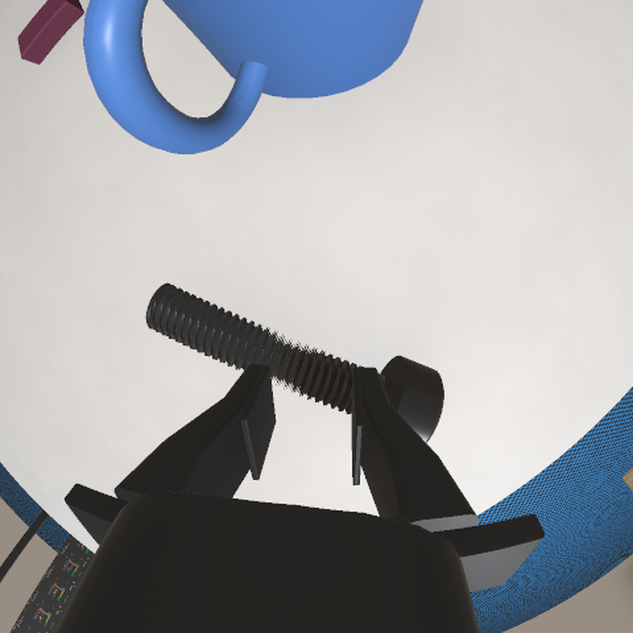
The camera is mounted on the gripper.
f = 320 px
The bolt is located 1 cm from the end effector's fingertips.
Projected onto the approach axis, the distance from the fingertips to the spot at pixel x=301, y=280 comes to 4 cm.
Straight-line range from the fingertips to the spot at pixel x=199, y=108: 12 cm.
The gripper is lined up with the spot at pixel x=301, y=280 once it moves 1 cm left and 3 cm up.
